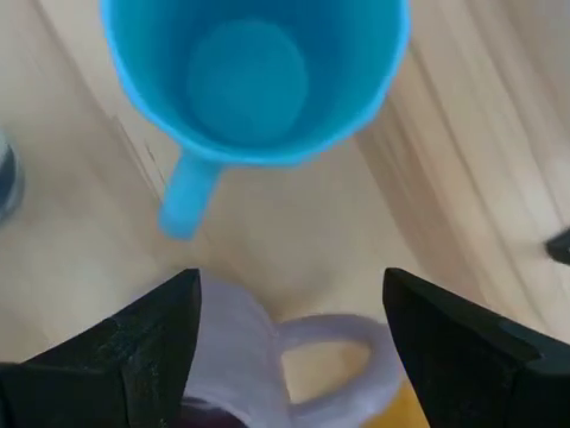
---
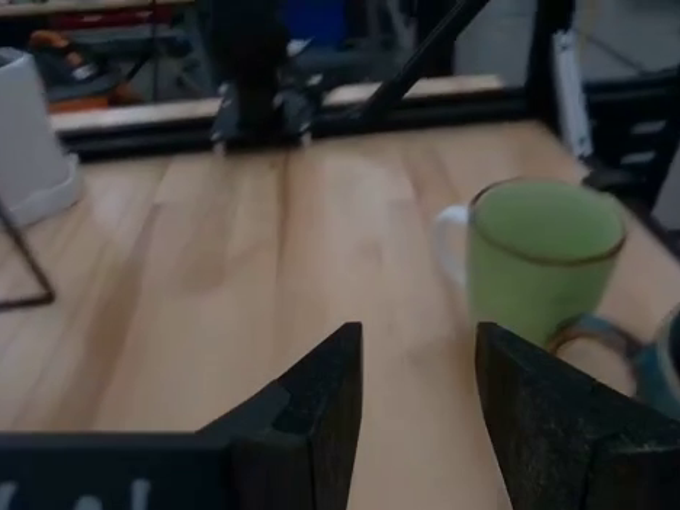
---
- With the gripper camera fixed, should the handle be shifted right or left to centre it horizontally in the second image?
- left
